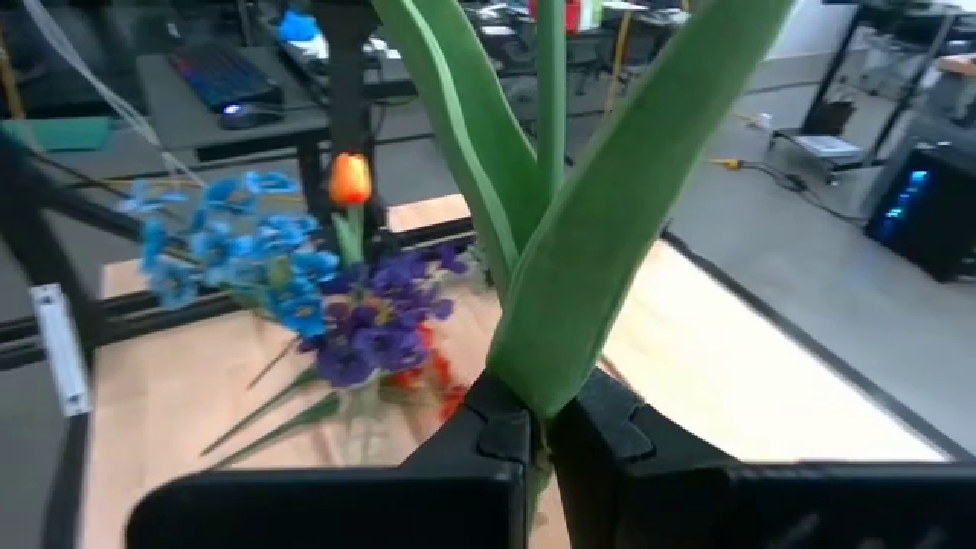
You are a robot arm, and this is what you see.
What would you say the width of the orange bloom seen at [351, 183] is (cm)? 3.2 cm
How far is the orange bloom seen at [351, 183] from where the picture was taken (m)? 0.431 m
